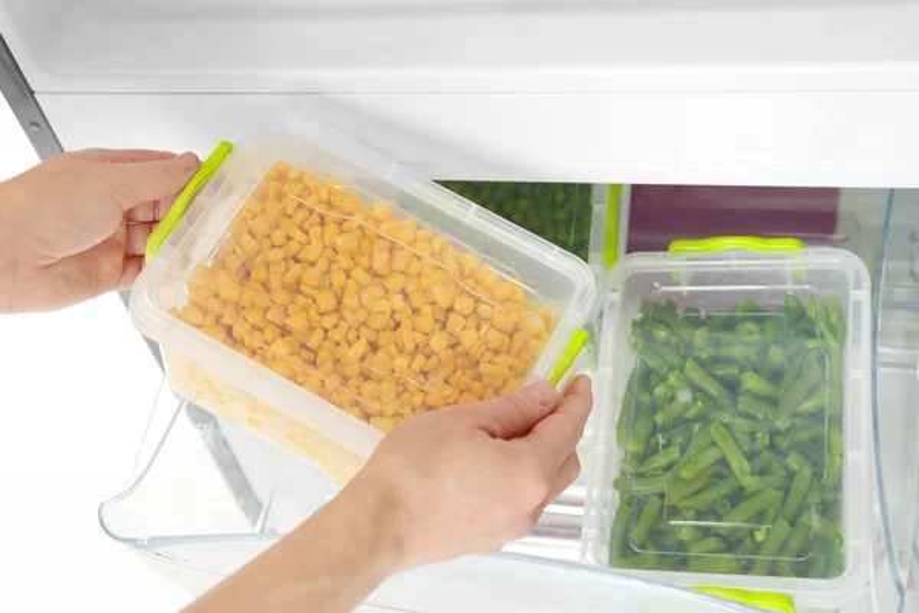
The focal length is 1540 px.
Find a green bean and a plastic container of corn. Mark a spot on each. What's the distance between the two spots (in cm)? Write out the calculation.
Green bean: at (797, 394), depth ≈ 76.1 cm
Plastic container of corn: at (351, 299), depth ≈ 69.4 cm
Difference in the image plane ≈ 22.0 cm
Depth difference = 76.1 - 69.4 = 6.7 cm
Straight-line distance = sqrt(difference in the image plane^2 + depth difference^2) = sqrt(22.0^2 + 6.7^2) = 23.0 cm
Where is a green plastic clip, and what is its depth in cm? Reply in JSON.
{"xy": [737, 244], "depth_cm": 79.9}
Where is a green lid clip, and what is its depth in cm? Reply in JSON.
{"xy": [186, 198], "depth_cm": 70.0}
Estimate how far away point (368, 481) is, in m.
0.610
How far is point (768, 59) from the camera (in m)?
0.651
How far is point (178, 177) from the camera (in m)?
0.701
